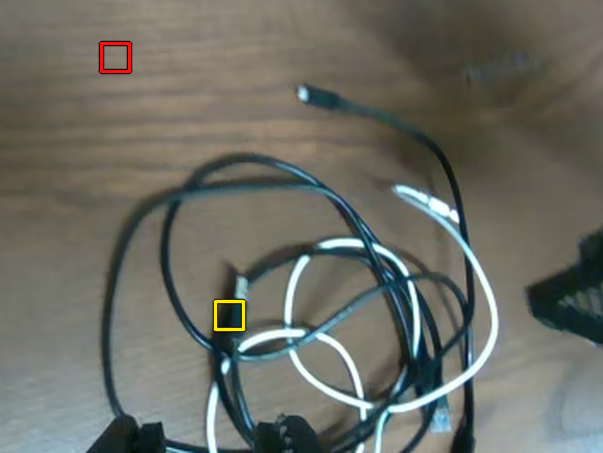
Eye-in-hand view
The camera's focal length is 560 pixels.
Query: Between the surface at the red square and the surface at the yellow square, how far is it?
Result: 16.2 cm
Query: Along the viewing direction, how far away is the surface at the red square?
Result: 31.3 cm
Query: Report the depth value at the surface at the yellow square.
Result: 30.4 cm
